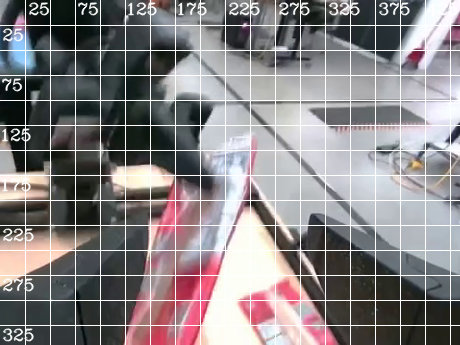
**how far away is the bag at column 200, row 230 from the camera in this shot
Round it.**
19 cm.

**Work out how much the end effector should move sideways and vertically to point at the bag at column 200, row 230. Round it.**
Left by 1 cm / down by 4 cm.

